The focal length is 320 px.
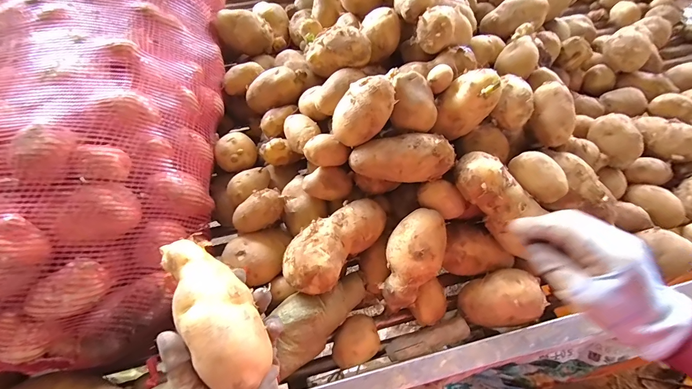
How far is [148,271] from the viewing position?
0.355m

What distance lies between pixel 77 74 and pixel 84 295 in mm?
257

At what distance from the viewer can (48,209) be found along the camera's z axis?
0.311 metres

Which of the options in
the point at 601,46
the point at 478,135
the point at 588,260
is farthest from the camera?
the point at 601,46

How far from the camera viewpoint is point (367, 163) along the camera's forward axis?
0.391 m

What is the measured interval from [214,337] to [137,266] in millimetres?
148

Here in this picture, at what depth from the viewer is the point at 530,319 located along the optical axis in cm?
38.0

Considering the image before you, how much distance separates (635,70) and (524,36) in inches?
10.91

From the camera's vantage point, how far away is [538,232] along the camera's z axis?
0.975 feet

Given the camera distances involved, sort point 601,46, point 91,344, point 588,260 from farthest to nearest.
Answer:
point 601,46 > point 91,344 > point 588,260

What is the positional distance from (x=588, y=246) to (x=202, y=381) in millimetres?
343

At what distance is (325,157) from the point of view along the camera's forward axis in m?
0.407

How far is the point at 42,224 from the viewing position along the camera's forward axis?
30.7 centimetres

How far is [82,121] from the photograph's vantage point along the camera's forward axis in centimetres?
34.6

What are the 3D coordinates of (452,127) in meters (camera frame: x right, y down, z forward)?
(0.137, -0.086, 0.419)

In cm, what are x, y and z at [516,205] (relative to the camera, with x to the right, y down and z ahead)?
(20.0, 1.3, 38.2)

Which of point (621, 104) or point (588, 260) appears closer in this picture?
point (588, 260)

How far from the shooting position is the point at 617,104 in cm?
55.2

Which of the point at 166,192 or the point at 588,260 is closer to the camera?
the point at 588,260

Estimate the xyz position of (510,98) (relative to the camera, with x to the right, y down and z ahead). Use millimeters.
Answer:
(215, -125, 423)

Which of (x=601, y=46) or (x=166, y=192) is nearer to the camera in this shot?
(x=166, y=192)

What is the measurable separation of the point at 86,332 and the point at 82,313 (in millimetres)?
30

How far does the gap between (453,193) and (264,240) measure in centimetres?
24.4
